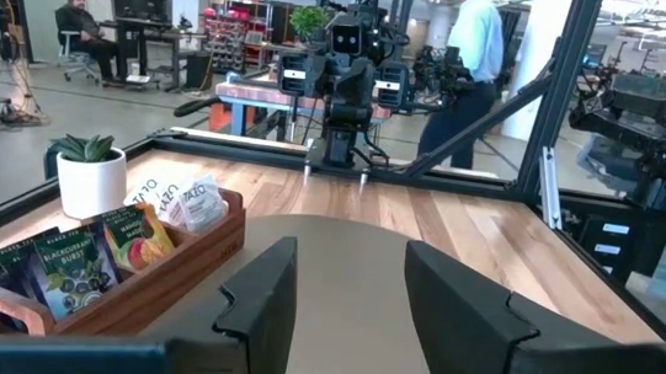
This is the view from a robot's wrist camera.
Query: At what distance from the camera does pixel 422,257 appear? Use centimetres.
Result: approx. 9.4cm
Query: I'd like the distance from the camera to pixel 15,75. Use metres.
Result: approx. 3.625m
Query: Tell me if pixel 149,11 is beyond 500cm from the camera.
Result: no
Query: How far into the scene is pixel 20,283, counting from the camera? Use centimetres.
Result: approx. 24.8cm
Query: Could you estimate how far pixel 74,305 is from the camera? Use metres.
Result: approx. 0.265m
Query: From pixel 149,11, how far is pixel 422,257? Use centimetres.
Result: approx. 481.4cm
